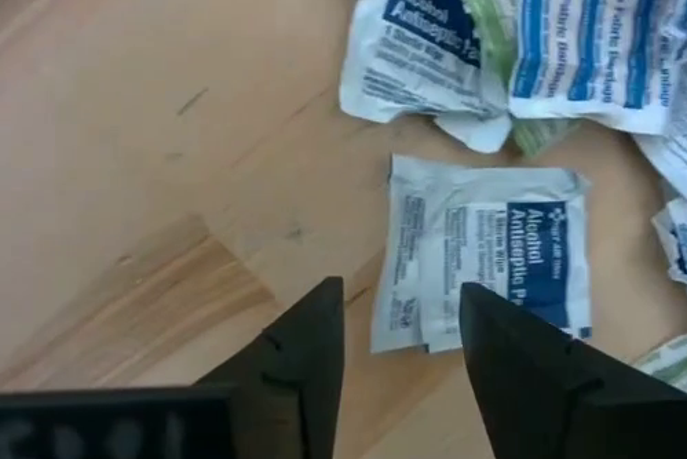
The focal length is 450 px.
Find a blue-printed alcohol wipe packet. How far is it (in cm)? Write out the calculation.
Location: (413, 70)
Edges: (351, 29), (493, 69)
Size in the image = sqrt((493 - 351)^2 + (69 - 29)^2) = 148 px
Physical size: about 3.6 cm
Distance from the camera = focal length * physical size / size in the image = 450 * 3.6 / 148 = 10.9 cm
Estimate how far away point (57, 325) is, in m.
0.110
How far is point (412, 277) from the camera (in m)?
0.123
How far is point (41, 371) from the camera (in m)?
0.111
